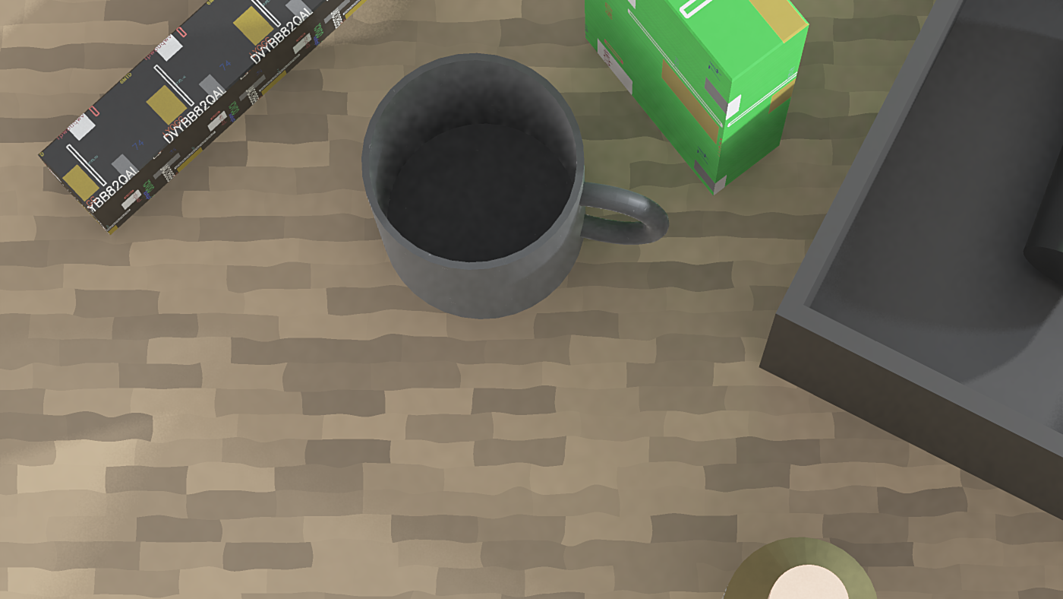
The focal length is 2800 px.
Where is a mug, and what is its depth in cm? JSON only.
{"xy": [487, 186], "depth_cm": 122.9}
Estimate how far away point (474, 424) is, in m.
1.21
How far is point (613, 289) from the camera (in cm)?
122.3
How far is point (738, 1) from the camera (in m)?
1.06
